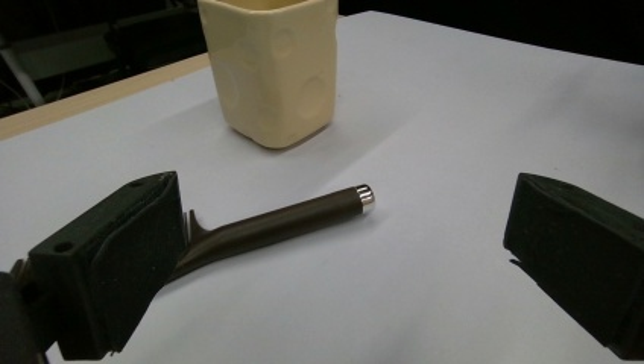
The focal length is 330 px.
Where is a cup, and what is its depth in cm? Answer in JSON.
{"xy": [269, 35], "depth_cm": 20.8}
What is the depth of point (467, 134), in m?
0.297
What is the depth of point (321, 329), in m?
0.165
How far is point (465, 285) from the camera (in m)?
0.183
